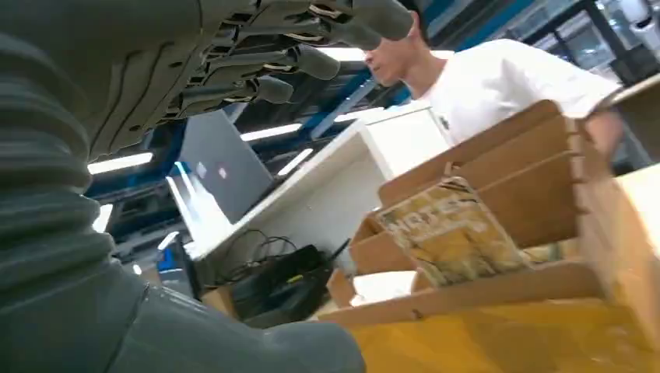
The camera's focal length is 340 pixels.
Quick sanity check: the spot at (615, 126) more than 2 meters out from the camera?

no

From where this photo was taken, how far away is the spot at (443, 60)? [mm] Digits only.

857

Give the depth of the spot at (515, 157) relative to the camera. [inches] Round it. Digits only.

9

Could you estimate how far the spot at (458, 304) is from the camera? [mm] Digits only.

162

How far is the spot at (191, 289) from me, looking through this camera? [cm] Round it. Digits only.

110

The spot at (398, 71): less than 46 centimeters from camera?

no

